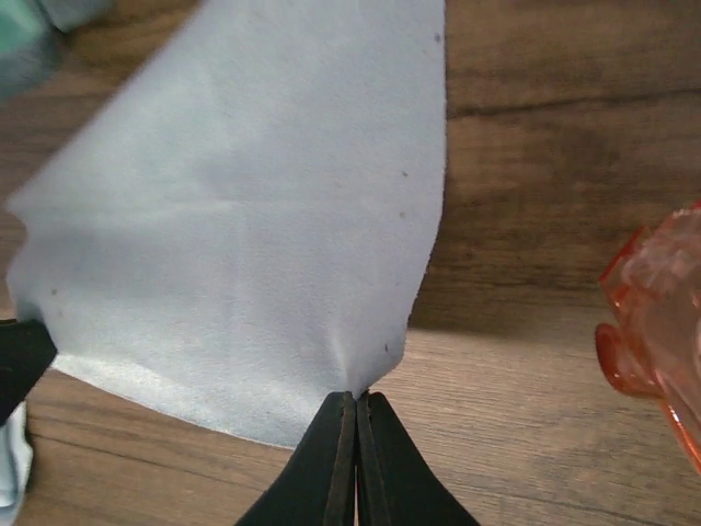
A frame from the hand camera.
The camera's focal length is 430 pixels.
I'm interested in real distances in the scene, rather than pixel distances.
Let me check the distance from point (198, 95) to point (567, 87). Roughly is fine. 85 millimeters
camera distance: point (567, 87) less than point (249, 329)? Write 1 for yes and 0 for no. 1
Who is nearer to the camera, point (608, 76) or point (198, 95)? point (608, 76)
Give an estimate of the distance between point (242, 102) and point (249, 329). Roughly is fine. 62 millimeters
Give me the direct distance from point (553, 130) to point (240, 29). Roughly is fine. 74 millimeters
